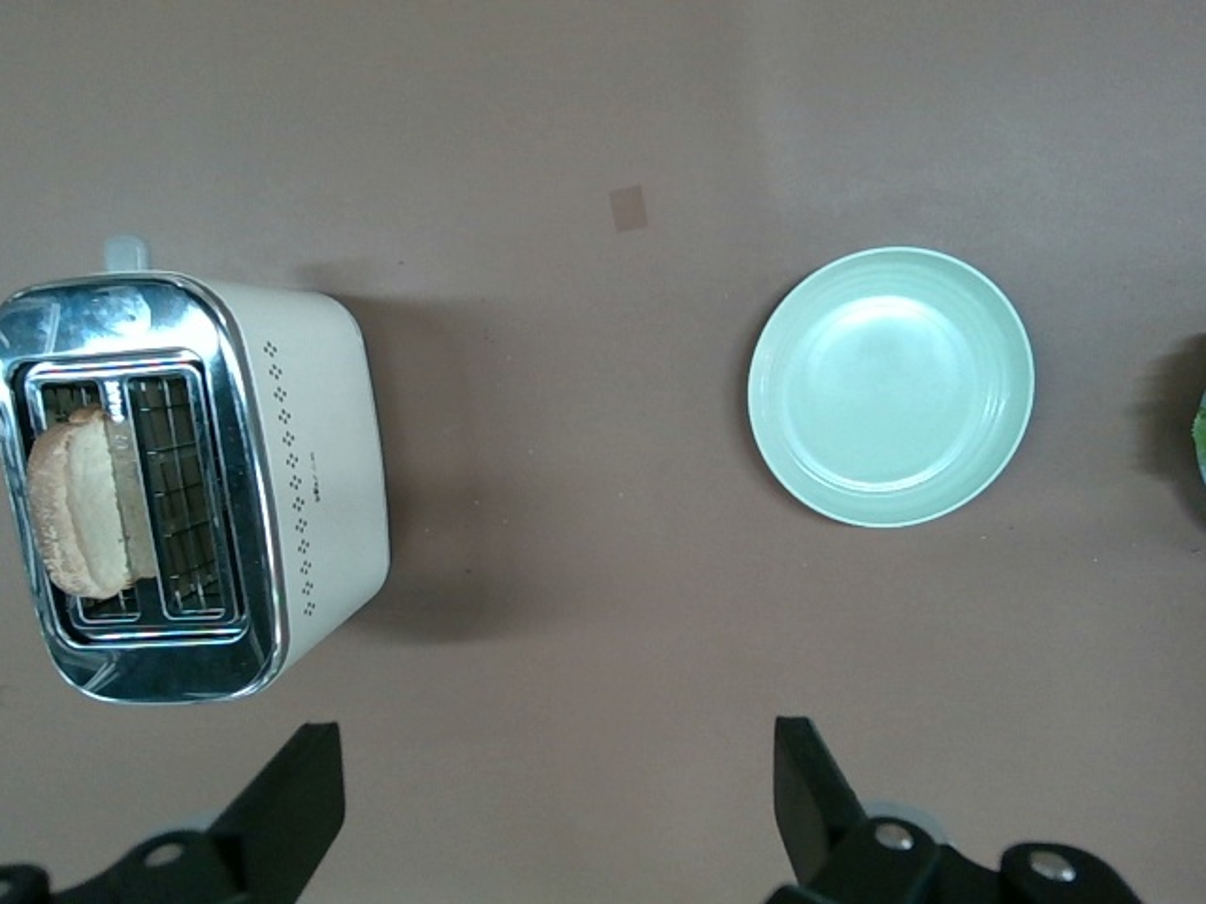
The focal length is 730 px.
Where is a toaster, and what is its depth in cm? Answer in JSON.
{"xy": [240, 387], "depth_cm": 39.2}
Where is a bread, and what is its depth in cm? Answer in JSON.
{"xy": [95, 541], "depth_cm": 38.7}
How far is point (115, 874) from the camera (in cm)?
10.0
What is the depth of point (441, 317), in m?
0.557
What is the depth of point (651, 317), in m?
0.545
